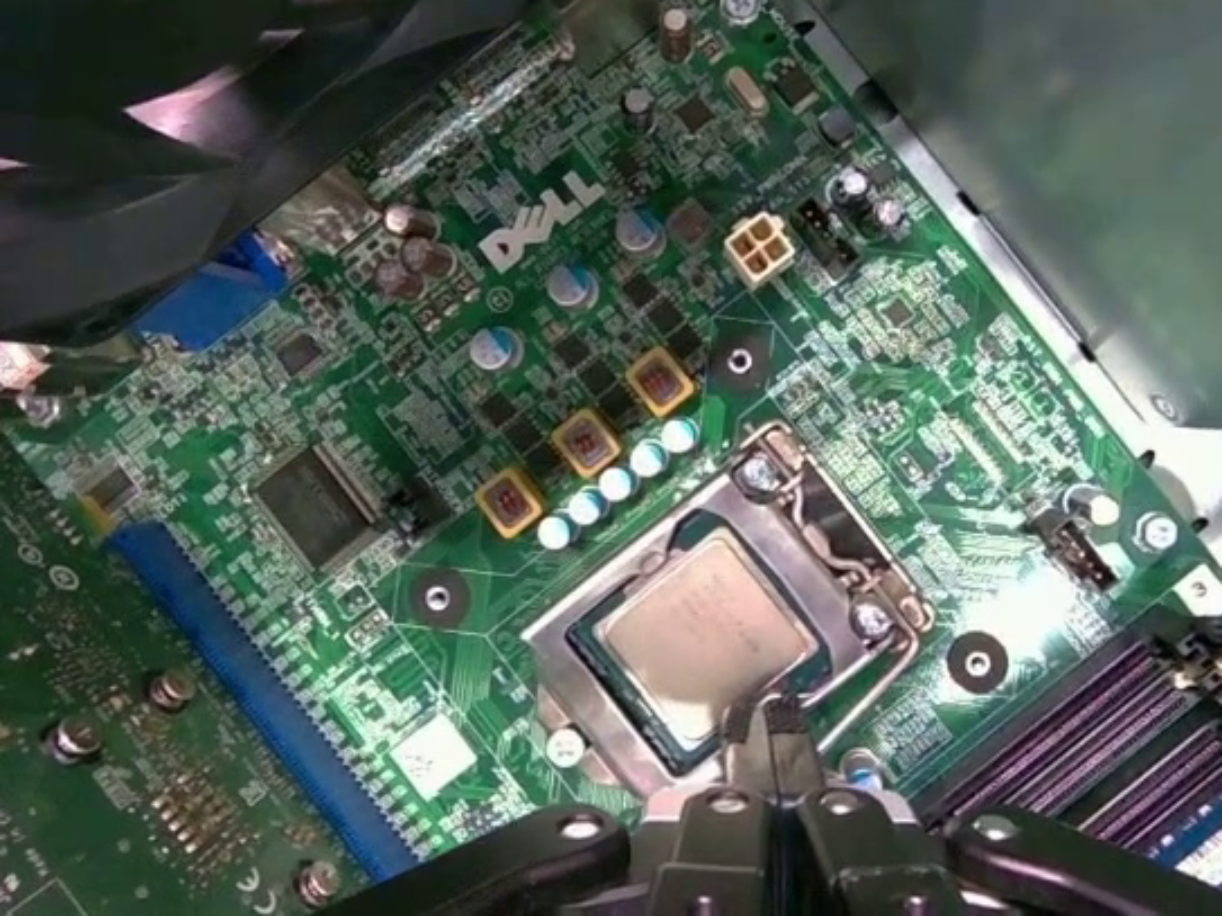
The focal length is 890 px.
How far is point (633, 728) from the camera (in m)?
0.17
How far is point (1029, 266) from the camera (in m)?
0.18
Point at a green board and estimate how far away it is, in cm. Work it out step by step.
Location: (932, 403)
Endpoints: (323, 727), (948, 222)
Apparent size = √((948 - 323)² + (727 - 222)²) = 804 px
True size ≈ 15.9 cm
Distance = focal length × true size / apparent size = 890 × 15.9 / 804 = 17.6 cm
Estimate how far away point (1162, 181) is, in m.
0.12
